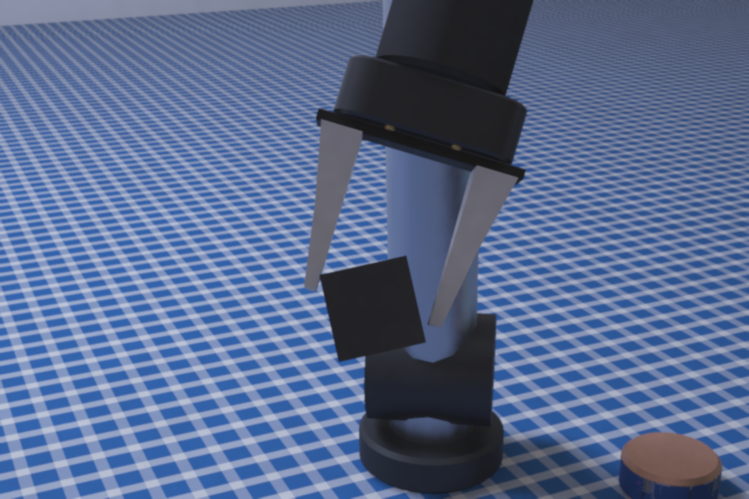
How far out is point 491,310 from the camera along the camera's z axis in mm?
1330

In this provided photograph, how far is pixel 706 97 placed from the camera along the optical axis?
2410 mm

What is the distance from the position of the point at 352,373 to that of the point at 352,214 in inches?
20.76

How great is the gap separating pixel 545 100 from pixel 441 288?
6.200ft

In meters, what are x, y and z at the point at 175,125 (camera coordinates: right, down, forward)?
(-0.392, -0.244, 2.177)

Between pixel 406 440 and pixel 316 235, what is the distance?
1.532ft

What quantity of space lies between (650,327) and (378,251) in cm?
40.3

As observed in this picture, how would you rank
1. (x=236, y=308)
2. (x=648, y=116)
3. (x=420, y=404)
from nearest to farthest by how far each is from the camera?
1. (x=420, y=404)
2. (x=236, y=308)
3. (x=648, y=116)

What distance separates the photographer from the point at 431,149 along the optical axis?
0.55 meters

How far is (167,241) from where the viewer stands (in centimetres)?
155.9

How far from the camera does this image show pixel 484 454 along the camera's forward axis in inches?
37.88

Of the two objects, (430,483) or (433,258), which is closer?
(433,258)

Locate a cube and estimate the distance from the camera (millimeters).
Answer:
(372,309), 533 millimeters

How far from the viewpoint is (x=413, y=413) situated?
3.140 feet

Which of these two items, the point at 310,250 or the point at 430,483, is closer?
the point at 310,250

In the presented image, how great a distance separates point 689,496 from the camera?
0.92m

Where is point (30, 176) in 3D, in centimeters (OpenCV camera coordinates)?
(-57.8, -12.3, 185.5)

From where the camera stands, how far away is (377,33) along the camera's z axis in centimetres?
319.2
